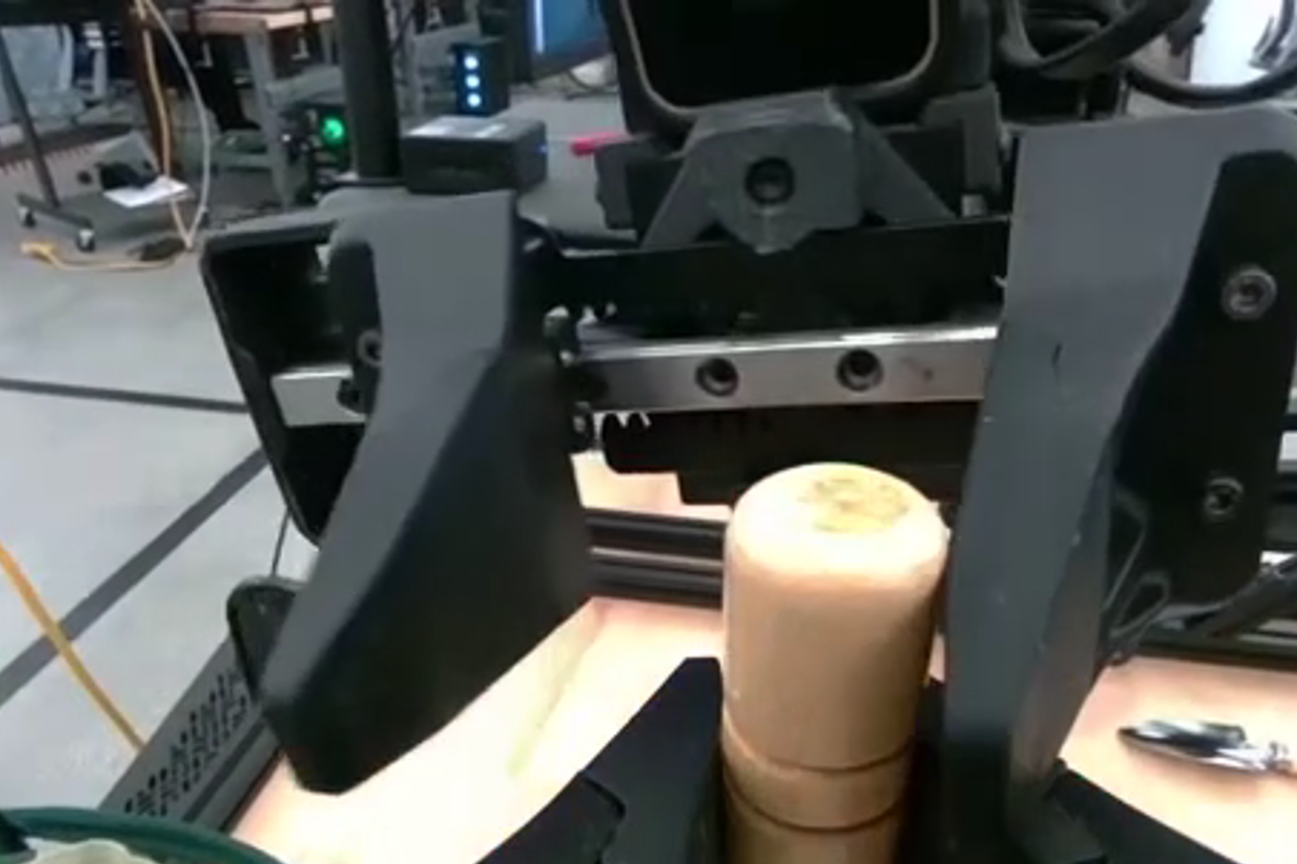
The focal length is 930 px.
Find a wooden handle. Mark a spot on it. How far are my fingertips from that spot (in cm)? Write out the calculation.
Where the fingertips would meet: pixel (779, 689), depth ~ 11.0 cm
Wooden handle: pixel (830, 621), depth ~ 7.2 cm
Forward = object depth - fingertip depth = 7.2 - 11.0 = -3.8 cm
Right of the fingertips ~ 0.1 cm
Down from the fingertips ~ -1.2 cm
Total distance = sqrt(forward**2 + right**2 + down**2) = sqrt((-3.8)**2 + 0.1**2 + (-1.2)**2) = 4.0 cm
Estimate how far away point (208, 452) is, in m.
2.437
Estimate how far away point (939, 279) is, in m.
0.124
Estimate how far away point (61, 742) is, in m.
1.579
